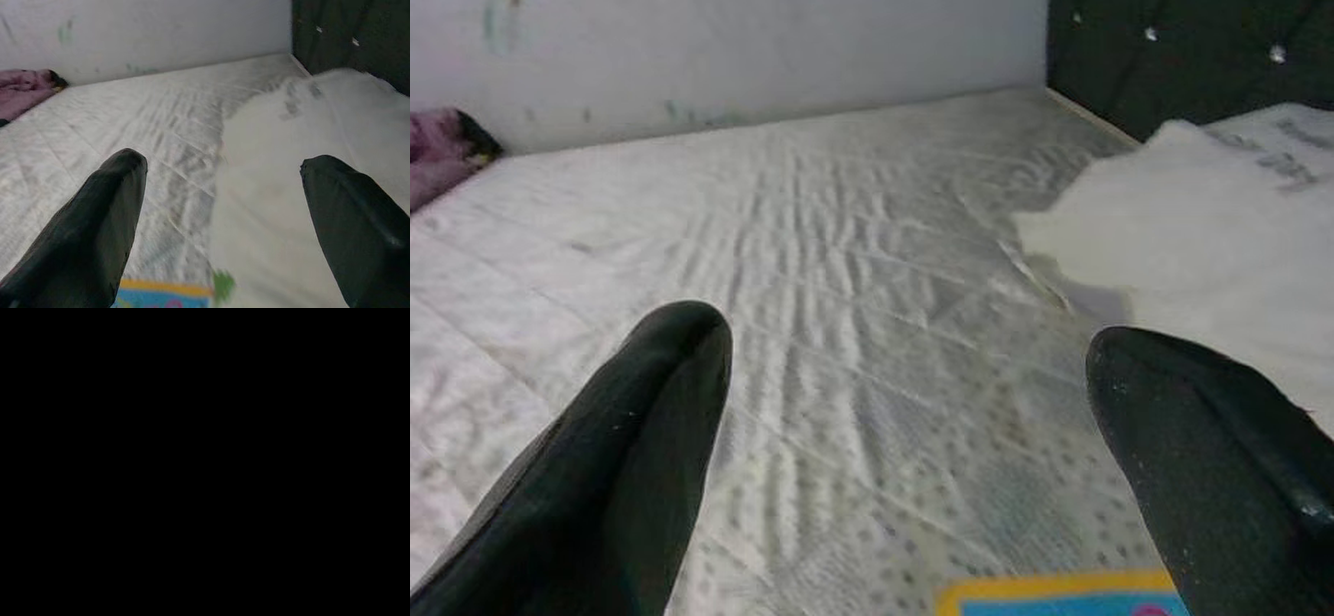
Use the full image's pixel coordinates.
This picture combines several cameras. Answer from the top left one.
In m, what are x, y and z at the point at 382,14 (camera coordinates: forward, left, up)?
(0.460, -0.310, 0.239)

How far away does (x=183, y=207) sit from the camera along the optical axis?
1.633 ft

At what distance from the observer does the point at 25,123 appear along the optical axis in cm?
110.3

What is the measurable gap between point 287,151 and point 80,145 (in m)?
0.685

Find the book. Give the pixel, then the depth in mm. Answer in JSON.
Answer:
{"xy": [166, 296], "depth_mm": 357}

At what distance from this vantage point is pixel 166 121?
0.833 meters

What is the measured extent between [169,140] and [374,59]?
1.654 ft

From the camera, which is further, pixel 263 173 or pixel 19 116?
pixel 19 116

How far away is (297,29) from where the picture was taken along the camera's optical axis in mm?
1054

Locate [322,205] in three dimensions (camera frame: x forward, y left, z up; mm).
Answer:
(89, -40, -19)

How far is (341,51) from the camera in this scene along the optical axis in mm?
643

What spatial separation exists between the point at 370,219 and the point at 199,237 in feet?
1.294

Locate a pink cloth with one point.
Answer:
(25, 86)

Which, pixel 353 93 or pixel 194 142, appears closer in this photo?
pixel 353 93

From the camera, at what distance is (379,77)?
19.11 inches

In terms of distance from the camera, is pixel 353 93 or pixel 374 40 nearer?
pixel 353 93

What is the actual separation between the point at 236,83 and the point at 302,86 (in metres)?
0.572

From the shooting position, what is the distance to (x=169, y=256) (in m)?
0.412

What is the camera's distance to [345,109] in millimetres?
334
